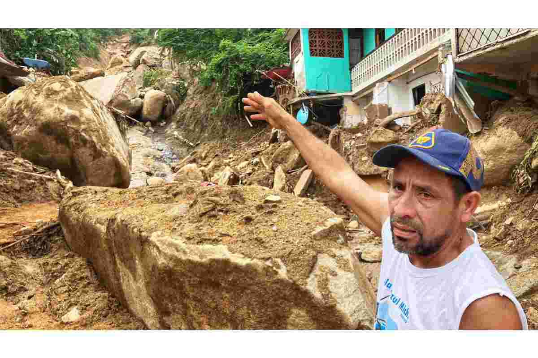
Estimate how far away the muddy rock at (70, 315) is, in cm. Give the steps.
Endpoints: (62, 322), (78, 308)
True size: about 10.6 cm
Size in the image = sqrt((78 - 62)^2 + (322 - 308)^2) = 21 px
Focal length: about 400 px
Distance = focal length * true size / size in the image = 400 * 10.6 / 21 = 201.9 cm
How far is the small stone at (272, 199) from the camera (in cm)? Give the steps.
Endpoints: (264, 199), (281, 199)
True size: about 8.5 cm
Size in the image = 281 - 264 = 17 px
Distance = focal length * true size / size in the image = 400 * 8.5 / 17 = 200.0 cm
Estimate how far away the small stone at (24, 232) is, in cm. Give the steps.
Endpoints: (14, 233), (33, 230)
True size: about 13.6 cm
Size in the image = sqrt((33 - 14)^2 + (233 - 230)^2) = 19 px
Distance = focal length * true size / size in the image = 400 * 13.6 / 19 = 286.3 cm
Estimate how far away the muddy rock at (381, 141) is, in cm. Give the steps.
Endpoints: (367, 147), (398, 134)
True size: about 36.2 cm
Size in the image = sqrt((398 - 367)^2 + (147 - 134)^2) = 34 px
Distance = focal length * true size / size in the image = 400 * 36.2 / 34 = 425.9 cm
